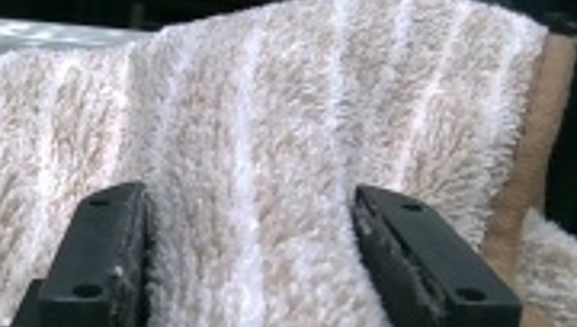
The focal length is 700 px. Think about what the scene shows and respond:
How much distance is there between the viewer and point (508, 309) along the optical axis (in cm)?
7.8

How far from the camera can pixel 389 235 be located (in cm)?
9.6

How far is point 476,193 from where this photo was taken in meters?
0.135

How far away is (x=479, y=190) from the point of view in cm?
13.5

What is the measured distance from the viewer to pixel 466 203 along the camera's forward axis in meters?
0.134

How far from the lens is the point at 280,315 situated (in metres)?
0.085

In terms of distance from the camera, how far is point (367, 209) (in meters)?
0.107

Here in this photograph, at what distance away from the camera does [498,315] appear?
0.257 feet
